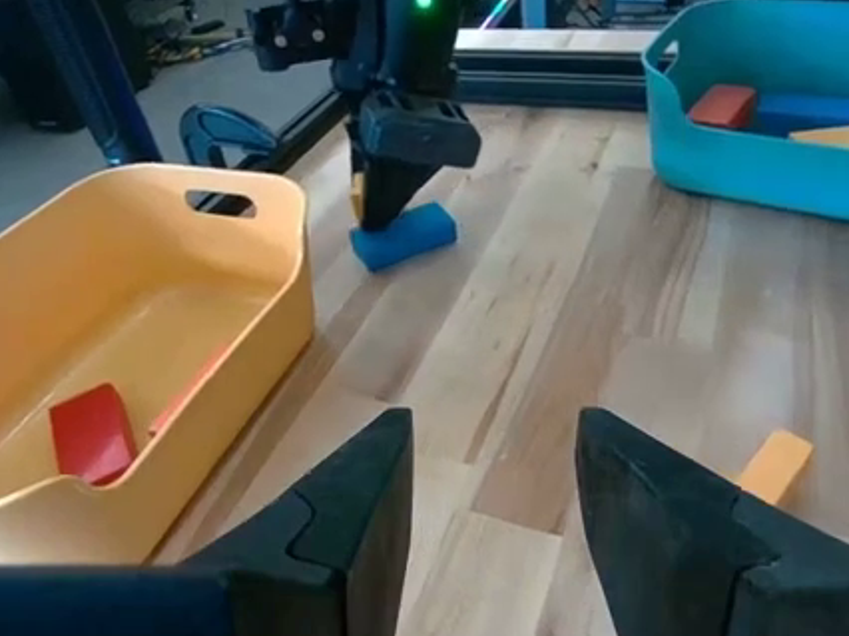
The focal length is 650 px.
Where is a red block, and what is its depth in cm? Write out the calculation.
Location: (94, 445)
Endpoints: (55, 446), (130, 427)
Span in pixels = √((130 - 55)² + (446 - 427)²) = 77 px
Physical span ≈ 3.3 cm
Distance from the camera = focal length · physical span / span in pixels = 650 · 3.3 / 77 = 27.9 cm
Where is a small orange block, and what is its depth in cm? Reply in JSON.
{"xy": [782, 459], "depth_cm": 22.5}
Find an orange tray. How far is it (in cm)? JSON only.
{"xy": [130, 290], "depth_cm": 37.2}
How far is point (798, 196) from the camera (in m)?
0.365
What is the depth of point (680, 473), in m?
0.080
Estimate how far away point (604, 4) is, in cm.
247.2
